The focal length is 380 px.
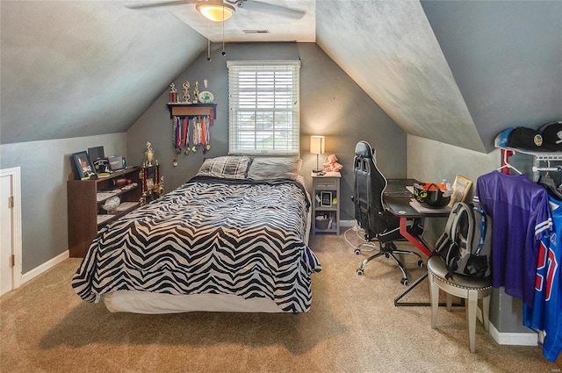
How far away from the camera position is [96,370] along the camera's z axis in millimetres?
2111

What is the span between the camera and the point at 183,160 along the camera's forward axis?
204 inches

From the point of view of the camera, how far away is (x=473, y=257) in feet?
7.40

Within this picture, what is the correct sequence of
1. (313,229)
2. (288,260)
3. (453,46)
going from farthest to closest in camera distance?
(313,229)
(288,260)
(453,46)

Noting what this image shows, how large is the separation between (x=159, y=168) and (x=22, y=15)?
302 centimetres

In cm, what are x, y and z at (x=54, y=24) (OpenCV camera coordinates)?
(-152, -109, 251)

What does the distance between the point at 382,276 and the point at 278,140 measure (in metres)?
2.37

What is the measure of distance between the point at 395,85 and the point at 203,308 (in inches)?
98.9

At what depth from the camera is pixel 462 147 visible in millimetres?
3033

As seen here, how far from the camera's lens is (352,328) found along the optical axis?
2.56 meters

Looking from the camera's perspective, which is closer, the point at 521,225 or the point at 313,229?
the point at 521,225

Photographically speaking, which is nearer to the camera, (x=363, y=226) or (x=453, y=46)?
(x=453, y=46)

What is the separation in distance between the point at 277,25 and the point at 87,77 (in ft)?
6.66

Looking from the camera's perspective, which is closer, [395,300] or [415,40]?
[415,40]

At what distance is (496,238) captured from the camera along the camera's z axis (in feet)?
7.47

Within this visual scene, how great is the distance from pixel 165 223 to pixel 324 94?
3.04m

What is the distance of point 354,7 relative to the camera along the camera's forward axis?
262 cm

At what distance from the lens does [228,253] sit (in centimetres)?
248

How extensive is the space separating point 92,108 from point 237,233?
2.39 meters

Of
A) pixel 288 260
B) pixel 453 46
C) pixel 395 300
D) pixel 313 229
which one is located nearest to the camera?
pixel 453 46

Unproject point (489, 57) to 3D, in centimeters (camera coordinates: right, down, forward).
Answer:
(112, -69, 202)

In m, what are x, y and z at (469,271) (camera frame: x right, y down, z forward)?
(1.14, 0.52, 2.28)

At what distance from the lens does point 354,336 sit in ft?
8.09
